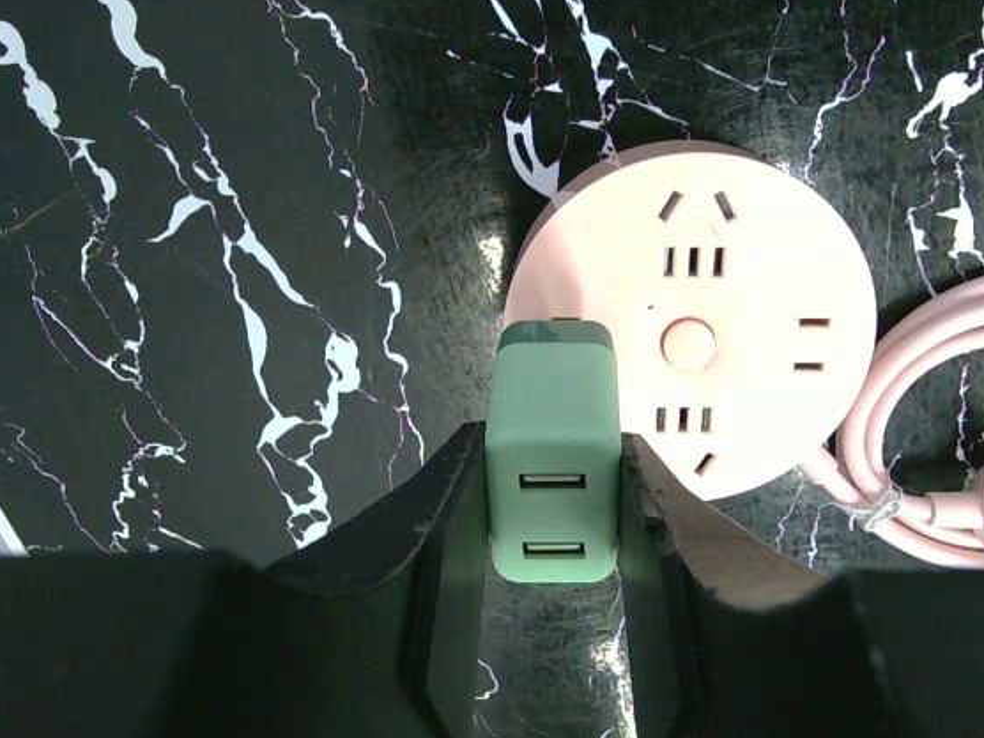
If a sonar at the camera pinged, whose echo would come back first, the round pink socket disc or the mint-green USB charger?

The mint-green USB charger.

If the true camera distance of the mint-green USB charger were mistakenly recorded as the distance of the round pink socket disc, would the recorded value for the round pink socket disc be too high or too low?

Too low.

